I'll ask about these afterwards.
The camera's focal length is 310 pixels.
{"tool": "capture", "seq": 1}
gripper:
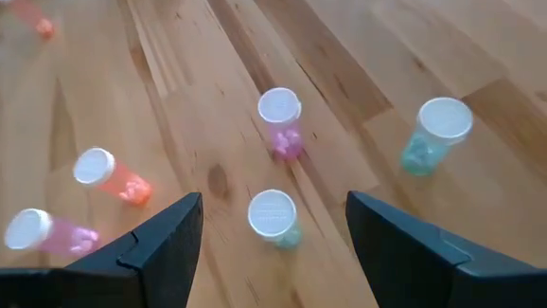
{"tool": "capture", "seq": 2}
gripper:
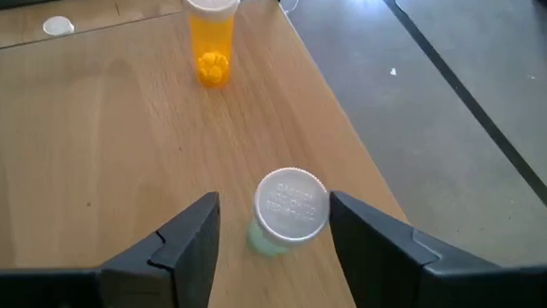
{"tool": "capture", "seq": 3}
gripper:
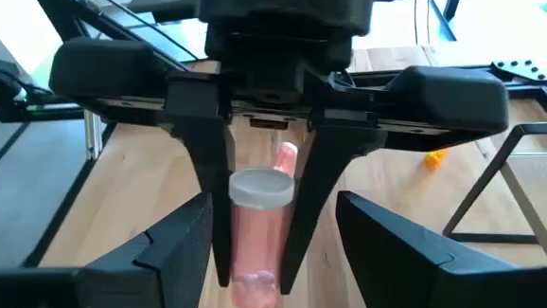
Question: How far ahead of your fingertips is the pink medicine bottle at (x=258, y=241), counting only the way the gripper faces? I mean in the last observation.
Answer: ~2.0 cm

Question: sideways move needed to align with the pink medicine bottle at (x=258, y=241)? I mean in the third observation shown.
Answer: 0.7 cm left

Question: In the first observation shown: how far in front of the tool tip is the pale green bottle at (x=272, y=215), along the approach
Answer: ~4.8 cm

